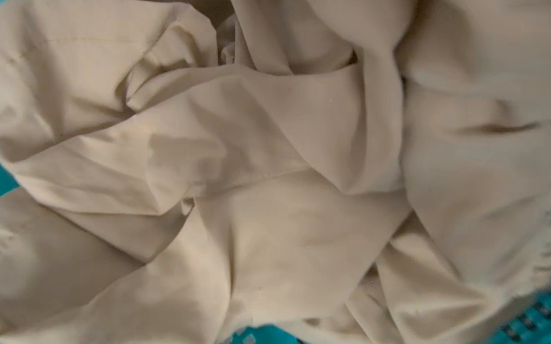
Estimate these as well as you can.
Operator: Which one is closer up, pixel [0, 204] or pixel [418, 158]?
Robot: pixel [418, 158]
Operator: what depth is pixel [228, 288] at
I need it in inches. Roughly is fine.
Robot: 5 inches
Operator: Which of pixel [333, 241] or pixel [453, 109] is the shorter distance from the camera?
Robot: pixel [453, 109]
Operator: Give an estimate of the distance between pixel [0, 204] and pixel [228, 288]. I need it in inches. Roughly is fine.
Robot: 5 inches
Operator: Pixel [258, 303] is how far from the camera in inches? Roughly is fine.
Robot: 6 inches
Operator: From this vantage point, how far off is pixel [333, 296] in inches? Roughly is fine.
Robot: 5 inches
